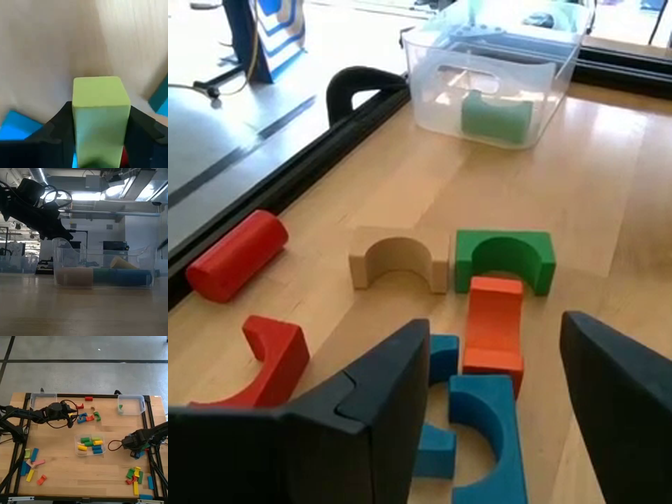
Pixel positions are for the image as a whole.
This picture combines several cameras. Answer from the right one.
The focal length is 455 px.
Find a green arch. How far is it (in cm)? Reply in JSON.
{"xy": [505, 259], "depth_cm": 29.6}
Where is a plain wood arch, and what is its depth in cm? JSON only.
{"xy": [399, 262], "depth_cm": 30.1}
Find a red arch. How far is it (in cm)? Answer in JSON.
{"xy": [279, 348], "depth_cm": 22.5}
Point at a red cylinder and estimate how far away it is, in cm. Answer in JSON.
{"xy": [238, 255], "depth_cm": 28.2}
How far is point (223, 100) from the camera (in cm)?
242.7
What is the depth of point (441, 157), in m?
0.409
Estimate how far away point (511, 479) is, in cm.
18.3
